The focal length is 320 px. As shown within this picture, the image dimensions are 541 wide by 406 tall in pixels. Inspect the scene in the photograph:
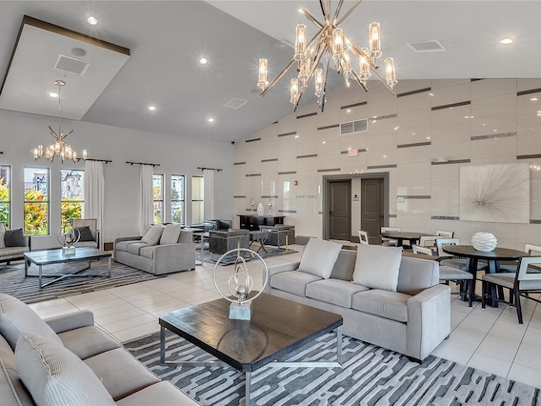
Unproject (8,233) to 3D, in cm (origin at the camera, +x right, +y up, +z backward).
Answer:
(-541, -64, -644)

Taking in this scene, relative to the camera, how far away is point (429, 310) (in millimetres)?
2836

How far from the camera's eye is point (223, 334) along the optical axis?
227 cm

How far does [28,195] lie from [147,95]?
3630 millimetres

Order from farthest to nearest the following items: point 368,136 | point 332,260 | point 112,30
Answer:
1. point 368,136
2. point 112,30
3. point 332,260

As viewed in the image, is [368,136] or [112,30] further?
[368,136]

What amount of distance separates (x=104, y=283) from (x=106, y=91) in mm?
4109

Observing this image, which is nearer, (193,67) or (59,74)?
(59,74)

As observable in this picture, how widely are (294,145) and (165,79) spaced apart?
4457 mm

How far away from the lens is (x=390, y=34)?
4.40 m

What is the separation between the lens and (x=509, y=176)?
625 cm

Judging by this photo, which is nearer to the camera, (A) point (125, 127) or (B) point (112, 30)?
(B) point (112, 30)

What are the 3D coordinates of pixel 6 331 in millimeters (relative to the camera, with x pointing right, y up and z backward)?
(-1357, -657, -1604)

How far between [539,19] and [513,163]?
3417 millimetres

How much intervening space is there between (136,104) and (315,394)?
7291 mm

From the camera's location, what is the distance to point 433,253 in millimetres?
4989

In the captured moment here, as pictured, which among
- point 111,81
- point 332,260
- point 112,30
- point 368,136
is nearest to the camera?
point 332,260

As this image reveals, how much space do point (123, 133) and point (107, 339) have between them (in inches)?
303

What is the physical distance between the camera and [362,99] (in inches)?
332

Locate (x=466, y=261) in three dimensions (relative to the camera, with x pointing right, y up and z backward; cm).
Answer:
(286, -85, -475)

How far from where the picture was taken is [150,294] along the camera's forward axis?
15.5 feet

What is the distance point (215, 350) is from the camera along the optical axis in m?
2.06

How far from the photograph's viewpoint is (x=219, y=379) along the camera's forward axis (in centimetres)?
251
